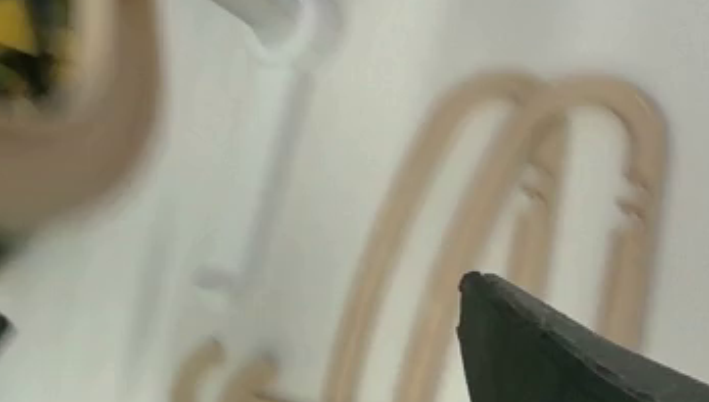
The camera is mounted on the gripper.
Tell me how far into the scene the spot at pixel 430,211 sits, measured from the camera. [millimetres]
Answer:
507 mm.
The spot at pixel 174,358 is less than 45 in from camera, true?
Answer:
Yes.
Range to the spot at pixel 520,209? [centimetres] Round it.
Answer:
48 cm.
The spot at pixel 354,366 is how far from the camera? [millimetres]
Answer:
507 mm.
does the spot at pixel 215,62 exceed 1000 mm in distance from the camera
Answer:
No.
